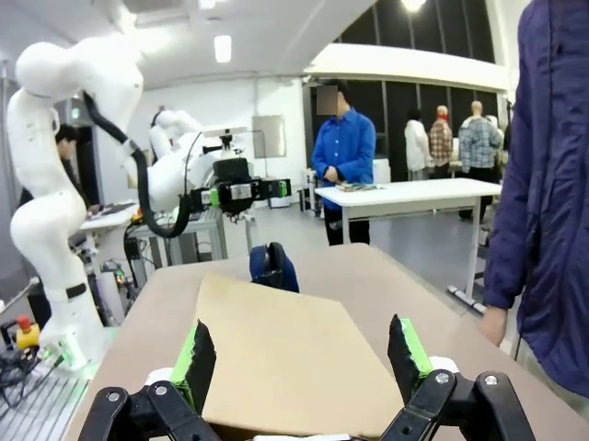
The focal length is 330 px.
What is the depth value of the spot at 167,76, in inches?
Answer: Roughly 187.2 in
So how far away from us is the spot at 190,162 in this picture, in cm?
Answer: Roughly 57.6 cm
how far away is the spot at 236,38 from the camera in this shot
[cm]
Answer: Roughly 355.4 cm
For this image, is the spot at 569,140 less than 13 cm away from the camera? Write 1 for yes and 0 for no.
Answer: 0
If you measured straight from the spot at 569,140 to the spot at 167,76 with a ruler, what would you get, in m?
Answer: Roughly 5.568 m
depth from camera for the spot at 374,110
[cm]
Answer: Roughly 579.2 cm
